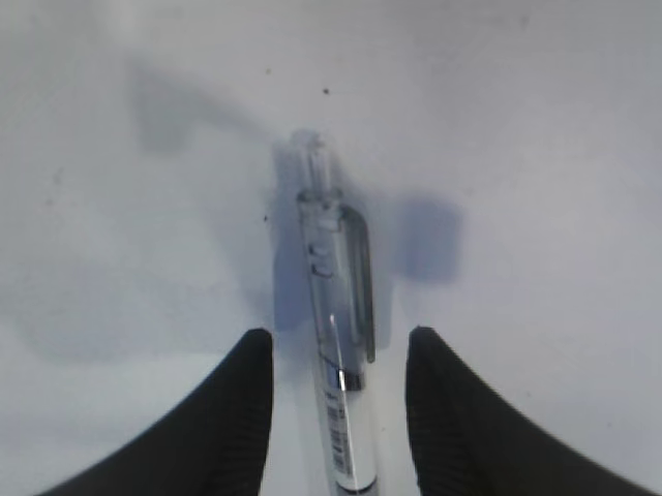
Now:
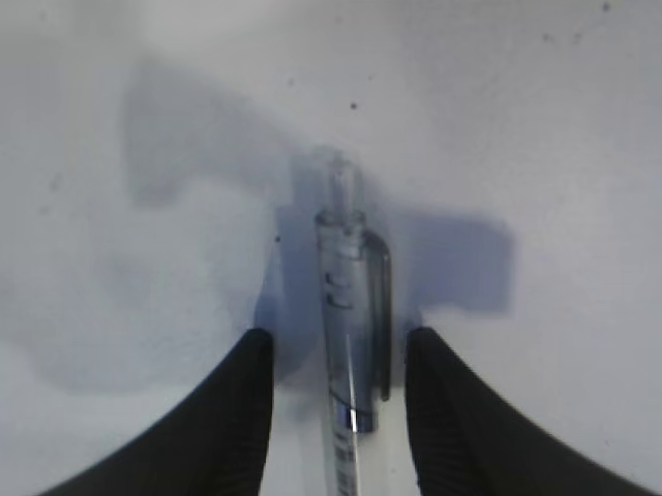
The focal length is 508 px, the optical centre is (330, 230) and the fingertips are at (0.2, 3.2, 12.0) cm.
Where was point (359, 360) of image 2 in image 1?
[344, 323]
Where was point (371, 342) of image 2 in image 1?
[354, 306]
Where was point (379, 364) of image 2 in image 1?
[362, 327]
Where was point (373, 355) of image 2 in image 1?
[357, 319]
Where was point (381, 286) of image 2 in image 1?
[360, 253]
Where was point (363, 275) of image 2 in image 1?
[342, 244]
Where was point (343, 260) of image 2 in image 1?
[324, 233]
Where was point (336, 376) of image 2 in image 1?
[325, 340]
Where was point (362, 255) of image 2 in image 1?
[340, 227]
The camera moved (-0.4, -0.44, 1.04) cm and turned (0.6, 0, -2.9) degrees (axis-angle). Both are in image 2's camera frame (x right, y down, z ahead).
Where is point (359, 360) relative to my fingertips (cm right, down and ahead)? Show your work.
Match in image 1: (344, 323)
Lens distortion: small
Without the rotation = (344, 323) rotated by (-0.6, 0, 2.9) degrees = (339, 329)
Shift in y = 329 - 360 = -31 px
Pixels from centre = 329 - 230 = 99 px
Depth = (focal length * move down - pixels from centre * move ahead) / shift = (508 * (-0.44) - 99 * 1.04) / (-31) = (-223.52 - 102.96) / (-31) = -326.48 / (-31) = 10.5 cm
Right of the camera = (x - centre x) * depth / focal length = (359 - 330) * 10.5 / 508 = 0.6 cm
Down from the camera = (y - centre y) * depth / focal length = (360 - 230) * 10.5 / 508 = 2.7 cm
Offset = (right, down, depth) - fingertips = (0.6, 2.7, 10.5) - (0.2, 3.2, 12.0) = (0.4, -0.5, -1.5) cm
Between the fingers? maybe
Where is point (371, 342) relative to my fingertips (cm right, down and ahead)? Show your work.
Match in image 1: (354, 306)
Lens distortion: small
Without the rotation = (354, 306) rotated by (-0.6, 0, 2.9) degrees = (350, 313)
Shift in y = 313 - 342 = -29 px
Pixels from centre = 313 - 230 = 83 px
Depth = (focal length * move down - pixels from centre * move ahead) / shift = (508 * (-0.44) - 83 * 1.04) / (-29) = (-223.52 - 86.32) / (-29) = -309.84 / (-29) = 10.7 cm
Right of the camera = (x - centre x) * depth / focal length = (371 - 330) * 10.7 / 508 = 0.9 cm
Down from the camera = (y - centre y) * depth / focal length = (342 - 230) * 10.7 / 508 = 2.4 cm
Offset = (right, down, depth) - fingertips = (0.9, 2.4, 10.7) - (0.2, 3.2, 12.0) = (0.7, -0.8, -1.3) cm
Between the fingers? maybe
